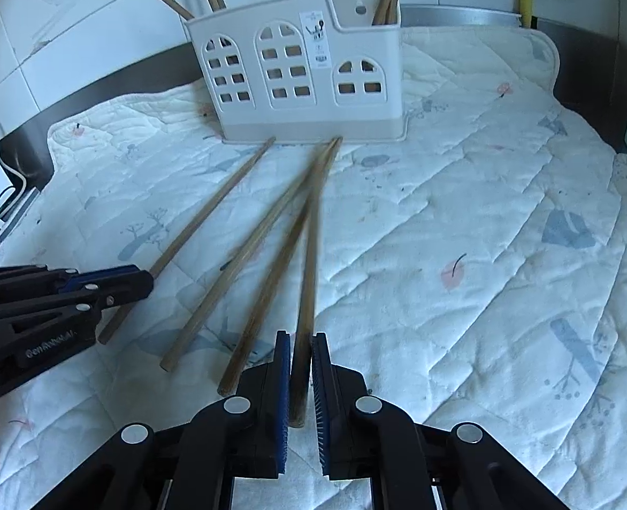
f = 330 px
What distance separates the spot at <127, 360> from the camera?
16.2 cm
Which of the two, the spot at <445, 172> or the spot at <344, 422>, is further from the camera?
the spot at <445, 172>
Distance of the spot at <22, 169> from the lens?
46.3 cm
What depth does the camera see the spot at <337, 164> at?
26.1 cm
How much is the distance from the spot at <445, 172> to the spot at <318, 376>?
19.8 cm
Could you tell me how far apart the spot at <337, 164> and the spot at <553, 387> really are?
22.0 cm
